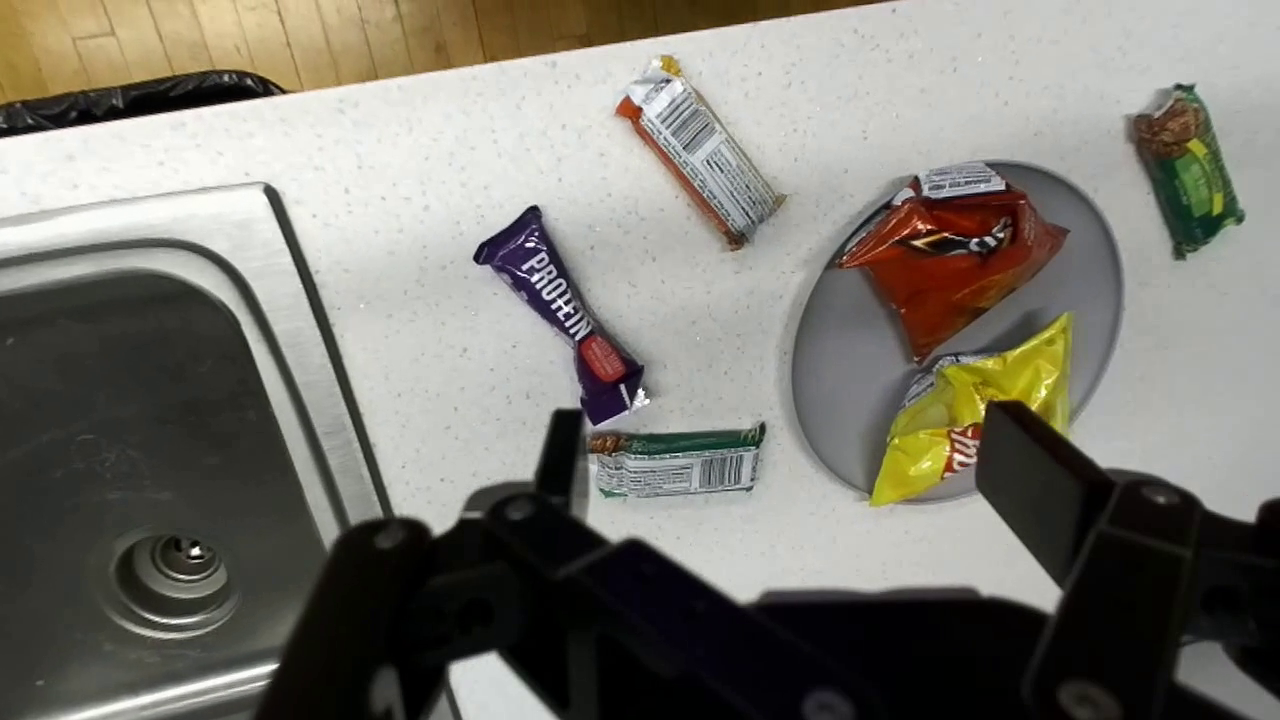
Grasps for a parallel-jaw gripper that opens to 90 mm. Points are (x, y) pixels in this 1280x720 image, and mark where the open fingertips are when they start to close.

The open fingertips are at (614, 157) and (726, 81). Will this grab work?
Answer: Yes

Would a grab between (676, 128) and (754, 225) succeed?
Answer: No

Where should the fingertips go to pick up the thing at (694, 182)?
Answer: [[661, 190], [736, 122]]

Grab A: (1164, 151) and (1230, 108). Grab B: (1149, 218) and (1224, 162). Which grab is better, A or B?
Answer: B

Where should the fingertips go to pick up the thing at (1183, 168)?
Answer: [[1148, 225], [1229, 165]]

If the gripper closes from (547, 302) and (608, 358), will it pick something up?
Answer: No

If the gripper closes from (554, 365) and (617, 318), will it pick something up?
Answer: Yes

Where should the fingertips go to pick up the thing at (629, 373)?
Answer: [[541, 336], [602, 298]]

